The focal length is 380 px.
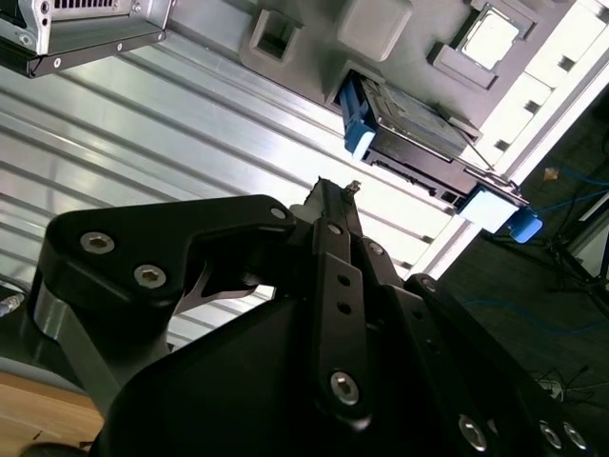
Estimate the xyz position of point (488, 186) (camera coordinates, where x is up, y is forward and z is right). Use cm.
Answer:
(2.2, 20.5, 10.1)

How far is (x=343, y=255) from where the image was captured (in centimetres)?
10.8

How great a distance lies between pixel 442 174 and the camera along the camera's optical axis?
202mm

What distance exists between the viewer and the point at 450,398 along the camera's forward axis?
2.75 inches

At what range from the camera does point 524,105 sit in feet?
1.085

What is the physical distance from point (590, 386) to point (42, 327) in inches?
90.57

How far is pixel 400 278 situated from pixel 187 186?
0.311 meters

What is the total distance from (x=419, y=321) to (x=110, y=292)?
0.221 feet

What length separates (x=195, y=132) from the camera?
0.355 metres

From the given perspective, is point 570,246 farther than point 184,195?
Yes

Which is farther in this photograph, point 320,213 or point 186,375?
point 320,213

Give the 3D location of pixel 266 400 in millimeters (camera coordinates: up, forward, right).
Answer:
(-29, 63, -6)

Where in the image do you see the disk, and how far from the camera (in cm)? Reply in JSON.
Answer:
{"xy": [419, 143], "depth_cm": 19.5}

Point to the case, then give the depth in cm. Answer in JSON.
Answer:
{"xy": [87, 23], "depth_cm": 21.7}

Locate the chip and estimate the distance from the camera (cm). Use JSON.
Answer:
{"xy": [490, 40], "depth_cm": 28.6}

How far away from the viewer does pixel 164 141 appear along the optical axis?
14.18 inches

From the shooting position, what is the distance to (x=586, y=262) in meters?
1.229

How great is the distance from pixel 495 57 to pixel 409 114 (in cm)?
11.3

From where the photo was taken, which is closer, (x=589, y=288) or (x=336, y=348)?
(x=336, y=348)

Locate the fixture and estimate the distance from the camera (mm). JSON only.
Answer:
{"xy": [314, 39], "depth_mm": 304}

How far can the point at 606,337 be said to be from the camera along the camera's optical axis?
1581 mm
